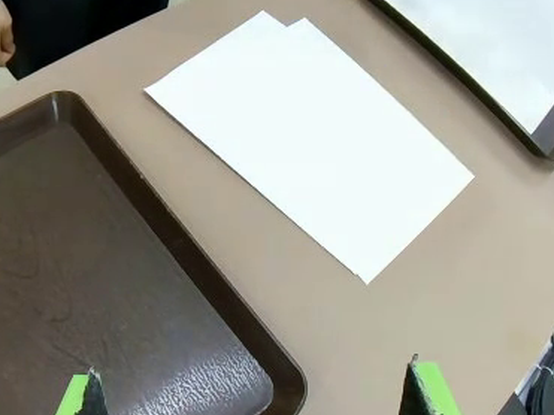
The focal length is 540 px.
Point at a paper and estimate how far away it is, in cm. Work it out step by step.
Pixel: (275, 97)
Endpoints: (213, 44), (422, 230)
Apparent size = sqrt((422 - 213)^2 + (230 - 44)^2) = 280 px
Actual size: about 32.2 cm
Depth = focal length * actual size / apparent size = 540 * 32.2 / 280 = 62.1 cm
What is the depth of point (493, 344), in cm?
51.7
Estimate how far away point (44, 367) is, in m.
0.427
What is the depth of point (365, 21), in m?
0.692
